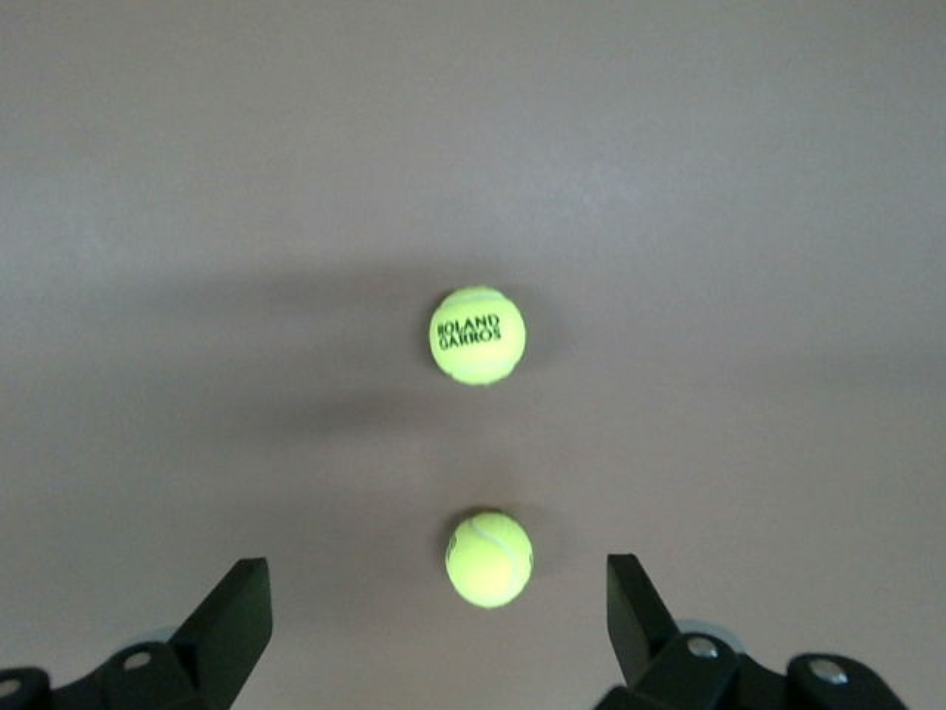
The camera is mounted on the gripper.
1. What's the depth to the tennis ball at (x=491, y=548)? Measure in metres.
It's 0.42 m away.
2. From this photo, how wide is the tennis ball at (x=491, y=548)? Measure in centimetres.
That'd be about 7 cm.
